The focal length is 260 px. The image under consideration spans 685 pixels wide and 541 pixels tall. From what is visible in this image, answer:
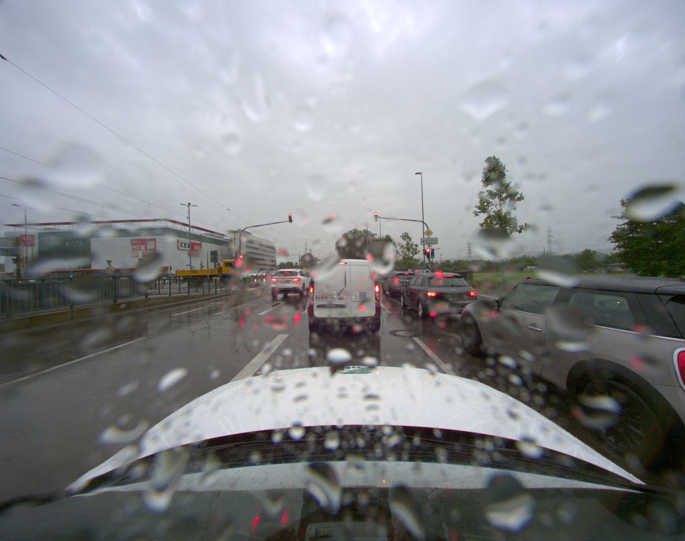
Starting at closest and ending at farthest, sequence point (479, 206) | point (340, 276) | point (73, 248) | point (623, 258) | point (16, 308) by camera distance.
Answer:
point (340, 276) < point (16, 308) < point (479, 206) < point (73, 248) < point (623, 258)

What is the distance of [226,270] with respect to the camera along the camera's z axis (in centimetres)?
3100

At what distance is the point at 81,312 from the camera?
7962 millimetres

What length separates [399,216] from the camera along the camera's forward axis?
2324 cm

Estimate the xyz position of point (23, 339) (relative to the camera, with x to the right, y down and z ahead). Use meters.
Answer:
(-7.69, 1.66, 6.09)

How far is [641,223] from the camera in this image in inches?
1143

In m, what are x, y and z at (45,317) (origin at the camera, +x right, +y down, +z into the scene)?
(-8.22, 1.30, 6.98)

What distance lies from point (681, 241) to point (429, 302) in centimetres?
3896

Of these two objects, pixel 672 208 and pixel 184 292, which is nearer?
pixel 184 292

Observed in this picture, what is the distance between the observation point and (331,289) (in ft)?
19.4

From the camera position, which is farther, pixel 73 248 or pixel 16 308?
pixel 73 248

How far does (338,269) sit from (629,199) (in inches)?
1685

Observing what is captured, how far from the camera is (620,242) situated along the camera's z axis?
99.9 ft

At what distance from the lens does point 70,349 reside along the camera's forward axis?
7.69m

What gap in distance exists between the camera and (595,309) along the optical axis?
9.15 ft

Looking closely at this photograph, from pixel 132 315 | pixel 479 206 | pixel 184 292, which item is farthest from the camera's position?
pixel 479 206

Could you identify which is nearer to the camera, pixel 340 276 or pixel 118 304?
pixel 340 276

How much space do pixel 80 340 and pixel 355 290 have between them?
8916 millimetres

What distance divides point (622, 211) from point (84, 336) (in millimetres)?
48965

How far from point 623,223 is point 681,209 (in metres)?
5.17

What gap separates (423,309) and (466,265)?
1670cm

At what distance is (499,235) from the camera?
1629cm

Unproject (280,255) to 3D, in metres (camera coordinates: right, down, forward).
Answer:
(-3.71, -0.75, 14.25)
